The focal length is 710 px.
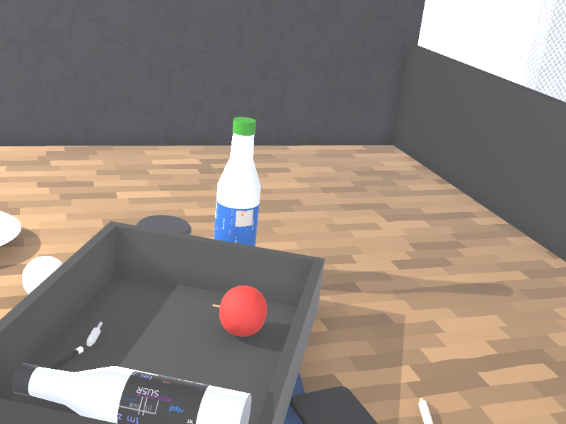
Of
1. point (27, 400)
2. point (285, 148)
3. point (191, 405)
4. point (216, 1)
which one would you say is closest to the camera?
point (191, 405)

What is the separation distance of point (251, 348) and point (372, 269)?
30.6 cm

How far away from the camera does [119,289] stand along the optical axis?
950 millimetres

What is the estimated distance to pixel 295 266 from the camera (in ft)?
3.065

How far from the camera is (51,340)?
0.824 metres

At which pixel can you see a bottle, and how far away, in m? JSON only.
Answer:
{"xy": [134, 396], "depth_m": 0.664}

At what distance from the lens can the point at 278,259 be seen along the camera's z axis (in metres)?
0.935

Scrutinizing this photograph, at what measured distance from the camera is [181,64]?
4.907 feet

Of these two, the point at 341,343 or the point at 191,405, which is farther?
the point at 341,343

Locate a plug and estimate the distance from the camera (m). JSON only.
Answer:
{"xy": [94, 335], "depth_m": 0.828}

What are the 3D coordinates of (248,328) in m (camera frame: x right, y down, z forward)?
(-0.041, 0.140, 0.846)

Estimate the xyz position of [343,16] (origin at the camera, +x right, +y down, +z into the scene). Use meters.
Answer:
(0.134, -0.434, 1.570)

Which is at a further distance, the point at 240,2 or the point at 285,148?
the point at 285,148

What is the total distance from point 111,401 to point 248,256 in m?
0.323

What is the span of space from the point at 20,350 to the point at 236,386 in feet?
0.768

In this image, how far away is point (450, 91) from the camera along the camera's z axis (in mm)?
1500

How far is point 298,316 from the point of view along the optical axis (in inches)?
31.13

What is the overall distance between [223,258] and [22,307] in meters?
0.282

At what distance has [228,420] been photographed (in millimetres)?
650
